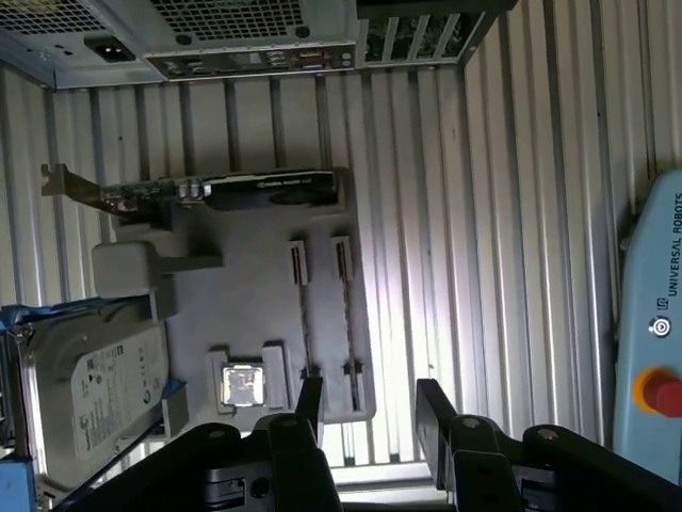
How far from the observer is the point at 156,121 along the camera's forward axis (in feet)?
1.178

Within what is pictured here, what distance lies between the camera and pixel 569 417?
366 mm

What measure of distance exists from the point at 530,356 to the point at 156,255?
310 millimetres

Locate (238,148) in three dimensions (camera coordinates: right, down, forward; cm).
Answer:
(-8.8, -9.5, 35.9)

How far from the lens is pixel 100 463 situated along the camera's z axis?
0.256m

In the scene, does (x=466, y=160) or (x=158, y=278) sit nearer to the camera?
(x=158, y=278)

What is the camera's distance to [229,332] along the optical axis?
0.355m

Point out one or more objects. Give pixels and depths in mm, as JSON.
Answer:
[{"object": "ram", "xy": [345, 320], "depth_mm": 355}, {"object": "hard drive", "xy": [101, 383], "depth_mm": 264}, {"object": "processor chip", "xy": [240, 383], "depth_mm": 346}, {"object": "green card", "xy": [160, 191], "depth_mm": 289}, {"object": "gray fixture", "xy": [256, 277], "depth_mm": 354}]

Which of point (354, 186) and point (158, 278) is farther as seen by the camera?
point (354, 186)

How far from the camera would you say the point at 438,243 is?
36.0 cm

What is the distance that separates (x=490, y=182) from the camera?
359 mm

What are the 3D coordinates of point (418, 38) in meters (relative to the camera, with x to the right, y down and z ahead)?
(0.055, -0.159, 0.301)

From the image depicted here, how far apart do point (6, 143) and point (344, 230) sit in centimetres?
30.1

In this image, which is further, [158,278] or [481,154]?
[481,154]

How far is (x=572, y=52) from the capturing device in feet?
1.168

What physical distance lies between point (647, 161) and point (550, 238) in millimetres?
107

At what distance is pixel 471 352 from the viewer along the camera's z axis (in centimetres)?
36.3

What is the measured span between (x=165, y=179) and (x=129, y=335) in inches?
4.52
